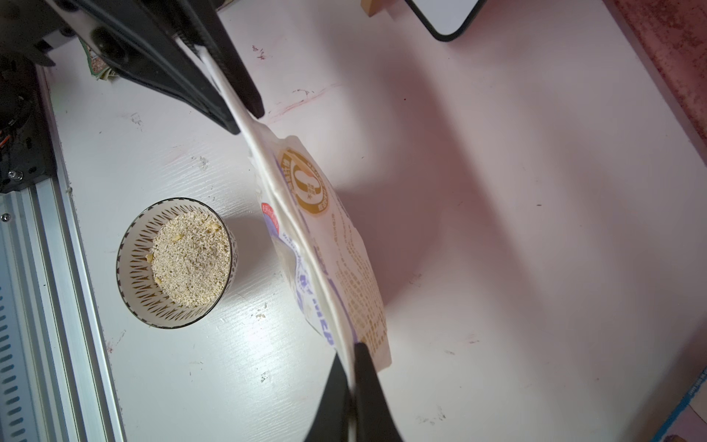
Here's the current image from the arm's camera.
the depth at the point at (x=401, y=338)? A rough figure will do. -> 11 in
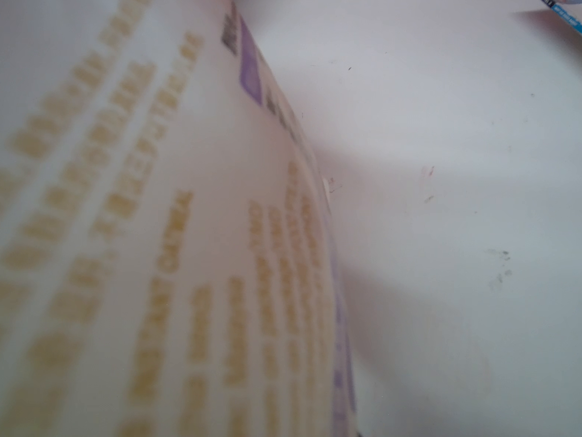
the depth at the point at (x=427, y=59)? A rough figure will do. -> 11 in
